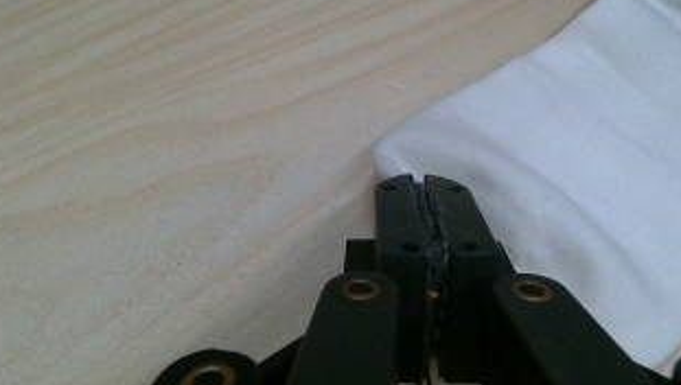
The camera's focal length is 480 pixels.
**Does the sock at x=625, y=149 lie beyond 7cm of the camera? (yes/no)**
Yes.

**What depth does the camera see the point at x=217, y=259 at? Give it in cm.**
11cm.

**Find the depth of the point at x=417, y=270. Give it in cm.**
8cm.

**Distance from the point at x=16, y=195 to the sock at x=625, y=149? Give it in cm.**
16cm.

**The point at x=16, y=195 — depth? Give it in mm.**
116mm.

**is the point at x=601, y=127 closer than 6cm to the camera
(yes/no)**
No.

